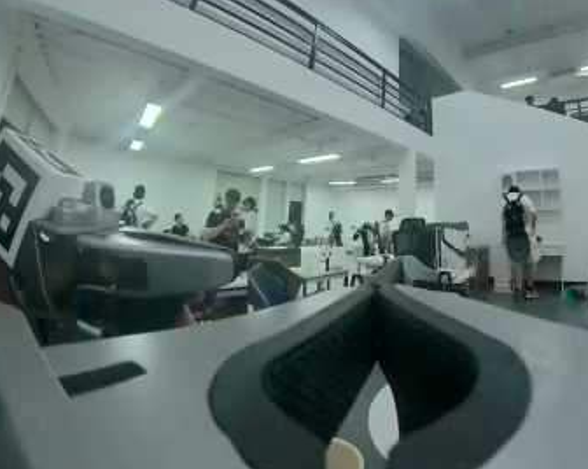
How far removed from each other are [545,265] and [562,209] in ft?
3.280

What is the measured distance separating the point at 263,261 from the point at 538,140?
15.223 ft

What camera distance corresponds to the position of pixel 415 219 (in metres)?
3.085

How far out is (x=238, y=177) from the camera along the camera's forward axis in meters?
6.735

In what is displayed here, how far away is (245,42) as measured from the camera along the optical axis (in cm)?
231.2

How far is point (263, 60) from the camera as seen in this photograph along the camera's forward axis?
247.3 cm

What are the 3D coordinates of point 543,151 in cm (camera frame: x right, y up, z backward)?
(408.7, 112.1, -292.9)

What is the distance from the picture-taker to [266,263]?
2086 millimetres

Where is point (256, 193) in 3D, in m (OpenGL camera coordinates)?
(-0.973, 1.013, -6.865)

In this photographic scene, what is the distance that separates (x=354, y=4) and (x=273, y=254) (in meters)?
5.136

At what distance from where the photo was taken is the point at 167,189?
21.005 ft

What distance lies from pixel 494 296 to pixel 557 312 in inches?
41.38

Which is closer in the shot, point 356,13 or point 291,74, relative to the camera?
point 291,74

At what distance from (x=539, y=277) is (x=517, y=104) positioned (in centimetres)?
320.7

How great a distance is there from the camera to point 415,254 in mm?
3214

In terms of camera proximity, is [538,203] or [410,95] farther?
[410,95]

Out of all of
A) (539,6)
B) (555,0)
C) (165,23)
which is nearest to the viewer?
(165,23)

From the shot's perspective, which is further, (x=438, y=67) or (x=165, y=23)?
(x=438, y=67)

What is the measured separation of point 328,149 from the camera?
17.213 feet

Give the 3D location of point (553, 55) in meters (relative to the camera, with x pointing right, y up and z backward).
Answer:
(7.341, 4.763, -3.844)

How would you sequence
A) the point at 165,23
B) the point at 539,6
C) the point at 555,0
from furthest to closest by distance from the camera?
the point at 539,6 → the point at 555,0 → the point at 165,23

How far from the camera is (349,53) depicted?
11.403ft

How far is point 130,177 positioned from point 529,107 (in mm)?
8520
